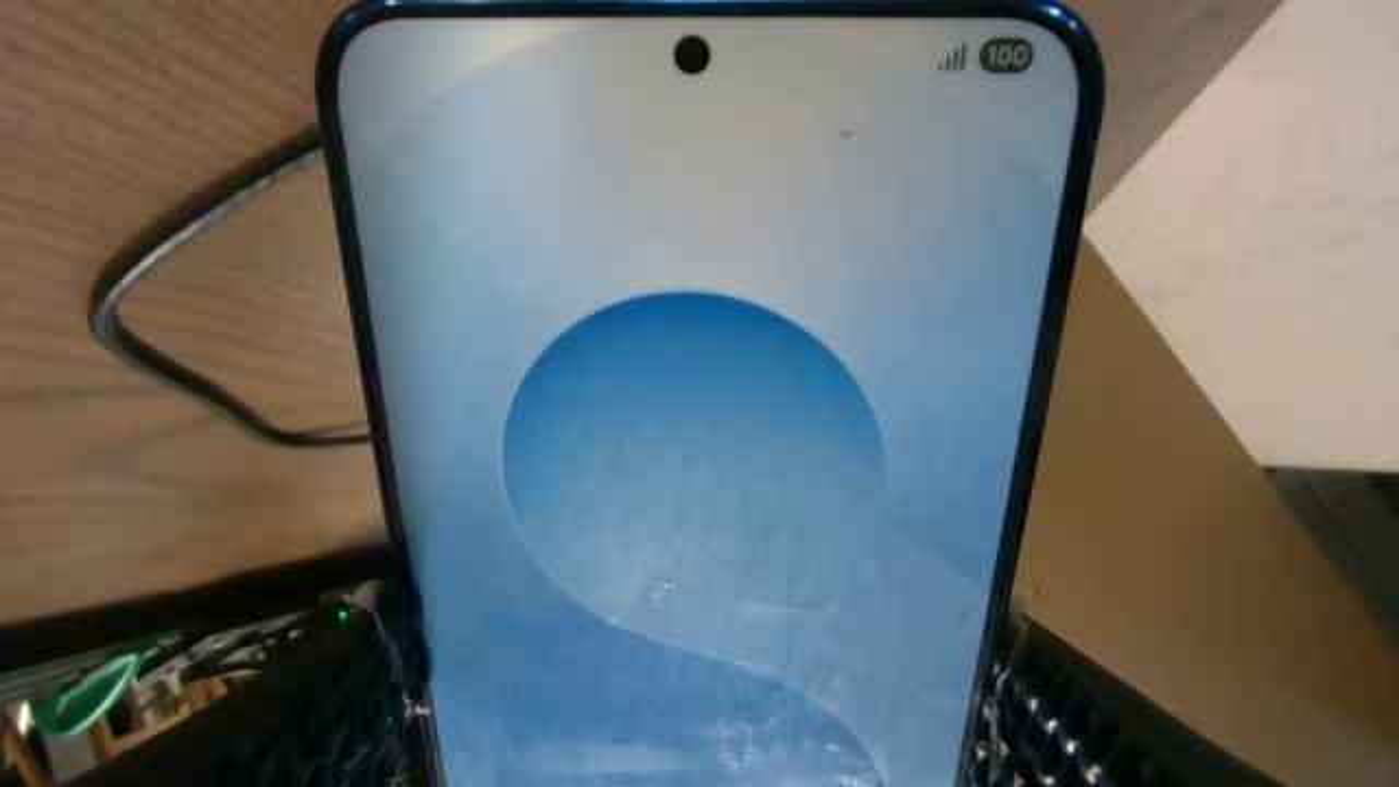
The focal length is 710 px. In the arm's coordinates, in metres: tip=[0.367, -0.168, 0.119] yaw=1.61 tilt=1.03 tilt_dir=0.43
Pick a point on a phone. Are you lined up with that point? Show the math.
Phone: at (711, 210)
Going straight down, the gripper lands at: (698, 645)
Gap right in the picture ~ 0.026 m
Gap up in the picture ~ 0.033 m
Picture right, in the arm's axes = (cos(yaw), sin(yaw)) = (cos(1.61), sin(1.61)) = (-0.039, 0.999)
Picture up, in the arm's axes = (-sin(yaw), cos(yaw)) = (-0.999, -0.039)
Move = gap right * picture right + gap up * picture up = 0.026 * (-0.039, 0.999) + 0.033 * (-0.999, -0.039) = (-0.034, 0.025) m
Target = tip + move = (0.367, -0.168) + (-0.034, 0.025) = (0.333, -0.143) m
Distance to move = sqrt((-0.034)**2 + 0.025**2) = 0.042 m
Lined up (within 0.02 m)? 0.042 >= 0.02, so no
